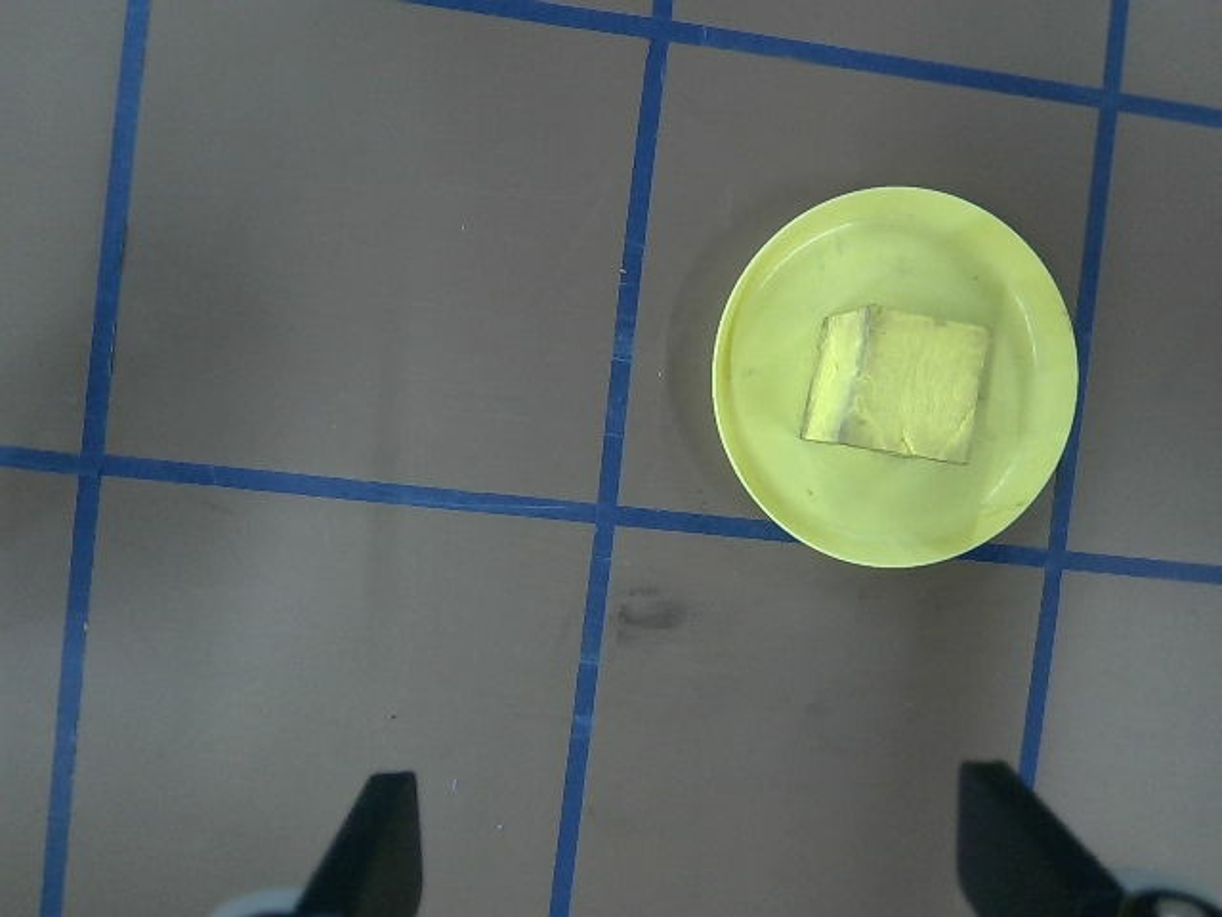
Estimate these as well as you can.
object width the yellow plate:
18 centimeters.
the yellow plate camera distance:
44 centimeters.
